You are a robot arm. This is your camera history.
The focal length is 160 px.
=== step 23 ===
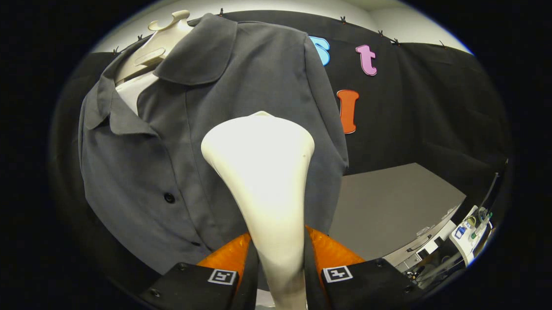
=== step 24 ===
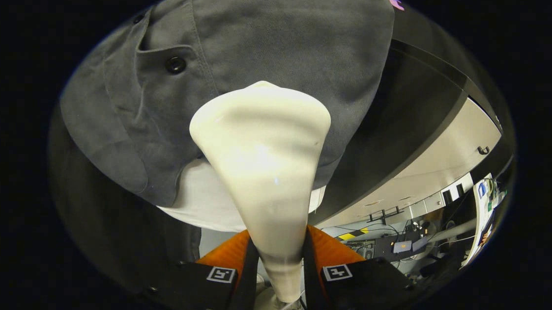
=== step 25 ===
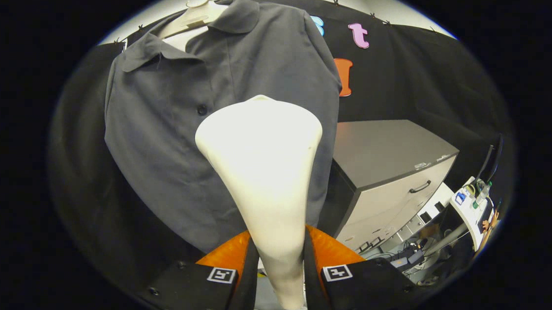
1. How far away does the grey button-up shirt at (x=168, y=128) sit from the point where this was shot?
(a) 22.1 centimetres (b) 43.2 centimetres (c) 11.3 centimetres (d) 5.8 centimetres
a
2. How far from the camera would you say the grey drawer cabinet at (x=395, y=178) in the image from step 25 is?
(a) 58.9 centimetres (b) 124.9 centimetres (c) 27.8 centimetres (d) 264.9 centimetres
c
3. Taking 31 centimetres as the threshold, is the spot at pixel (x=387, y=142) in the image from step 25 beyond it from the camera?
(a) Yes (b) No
a
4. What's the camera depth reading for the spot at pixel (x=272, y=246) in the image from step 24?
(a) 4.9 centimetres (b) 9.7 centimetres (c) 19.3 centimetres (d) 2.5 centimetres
b
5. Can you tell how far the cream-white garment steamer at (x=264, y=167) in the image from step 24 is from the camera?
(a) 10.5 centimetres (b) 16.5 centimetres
a
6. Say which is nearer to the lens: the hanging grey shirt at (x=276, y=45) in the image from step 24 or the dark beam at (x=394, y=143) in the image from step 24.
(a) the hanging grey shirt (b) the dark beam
a
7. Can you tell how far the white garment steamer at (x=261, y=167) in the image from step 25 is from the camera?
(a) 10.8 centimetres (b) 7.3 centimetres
a
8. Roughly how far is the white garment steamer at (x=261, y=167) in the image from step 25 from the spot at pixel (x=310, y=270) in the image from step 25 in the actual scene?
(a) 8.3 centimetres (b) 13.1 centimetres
a
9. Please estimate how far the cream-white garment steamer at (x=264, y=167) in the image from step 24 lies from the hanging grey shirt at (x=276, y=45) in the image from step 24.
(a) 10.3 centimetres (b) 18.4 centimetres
a
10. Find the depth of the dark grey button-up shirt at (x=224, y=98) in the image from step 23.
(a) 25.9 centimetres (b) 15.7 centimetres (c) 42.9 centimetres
b
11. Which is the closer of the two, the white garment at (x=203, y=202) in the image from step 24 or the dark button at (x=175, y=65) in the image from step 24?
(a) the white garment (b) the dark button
b
